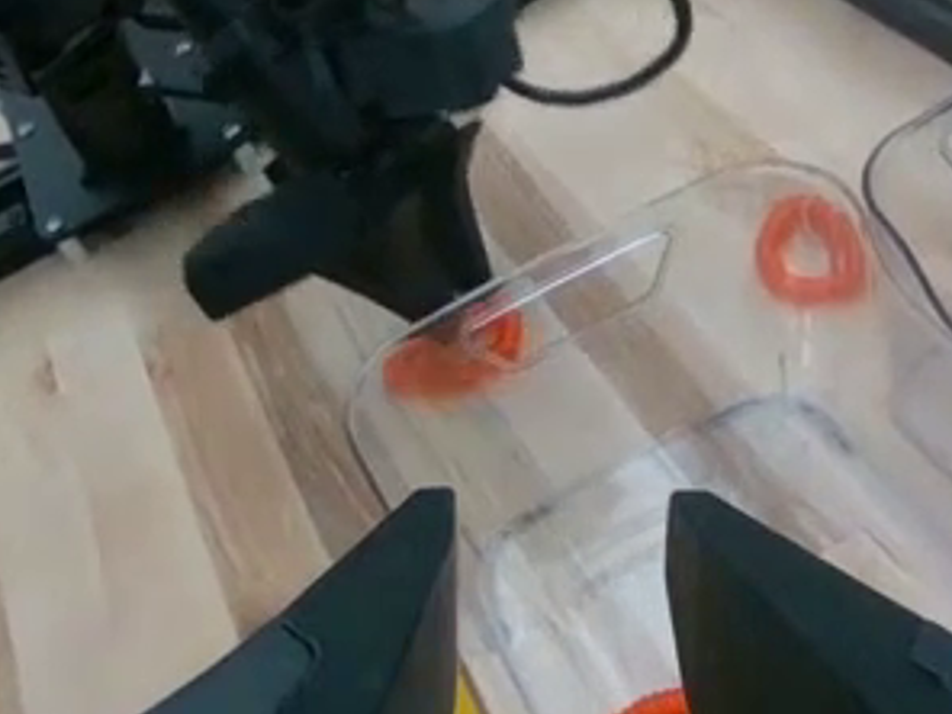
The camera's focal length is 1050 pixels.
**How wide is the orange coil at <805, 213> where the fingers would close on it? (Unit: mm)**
roughly 43 millimetres

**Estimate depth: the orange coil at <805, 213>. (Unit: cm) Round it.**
roughly 45 centimetres

